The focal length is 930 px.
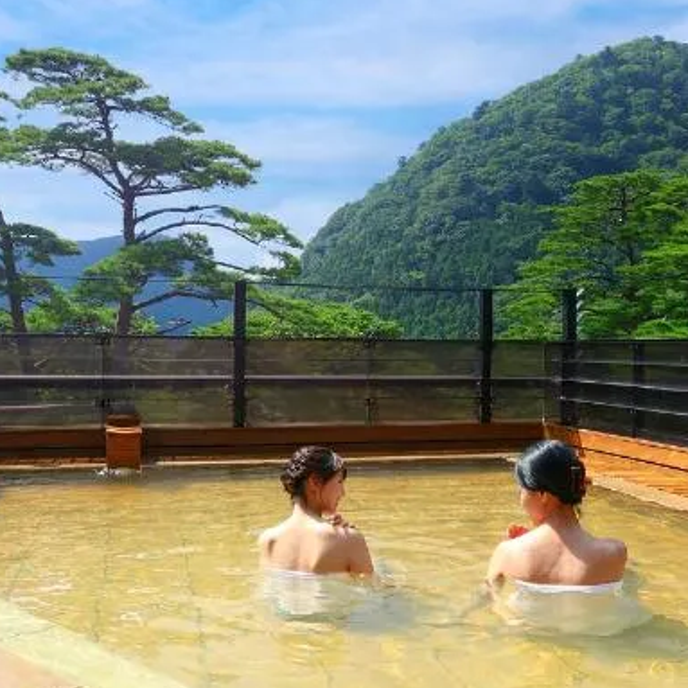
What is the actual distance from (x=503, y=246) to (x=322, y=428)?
45.5 meters

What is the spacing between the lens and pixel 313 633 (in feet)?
13.6

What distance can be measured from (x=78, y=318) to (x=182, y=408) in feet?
69.0

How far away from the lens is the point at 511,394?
11191mm

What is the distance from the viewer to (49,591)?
192 inches

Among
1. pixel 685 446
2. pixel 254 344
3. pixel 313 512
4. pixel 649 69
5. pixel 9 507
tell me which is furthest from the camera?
pixel 649 69

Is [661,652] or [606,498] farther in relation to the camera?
[606,498]

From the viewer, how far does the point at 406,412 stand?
35.7ft

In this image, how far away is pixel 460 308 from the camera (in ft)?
132

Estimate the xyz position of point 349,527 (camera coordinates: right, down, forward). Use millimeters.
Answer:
(29, 919, 4666)

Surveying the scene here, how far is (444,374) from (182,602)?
22.0ft

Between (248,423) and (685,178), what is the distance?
24315mm

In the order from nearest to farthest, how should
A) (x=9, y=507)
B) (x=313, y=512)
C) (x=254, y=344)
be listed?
(x=313, y=512) < (x=9, y=507) < (x=254, y=344)

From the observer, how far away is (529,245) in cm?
5332

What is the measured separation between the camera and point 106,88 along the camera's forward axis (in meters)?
31.8

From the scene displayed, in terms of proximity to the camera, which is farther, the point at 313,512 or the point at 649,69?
the point at 649,69

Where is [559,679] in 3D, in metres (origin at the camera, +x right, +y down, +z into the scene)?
(0.84, 1.31, 3.57)

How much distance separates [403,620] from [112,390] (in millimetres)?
6571

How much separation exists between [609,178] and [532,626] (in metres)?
29.6

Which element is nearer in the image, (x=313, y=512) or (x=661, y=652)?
(x=661, y=652)

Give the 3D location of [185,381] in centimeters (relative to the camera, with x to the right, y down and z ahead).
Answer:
(-174, 42, 1042)

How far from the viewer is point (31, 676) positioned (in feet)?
8.80

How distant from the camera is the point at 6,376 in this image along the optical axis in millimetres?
9860
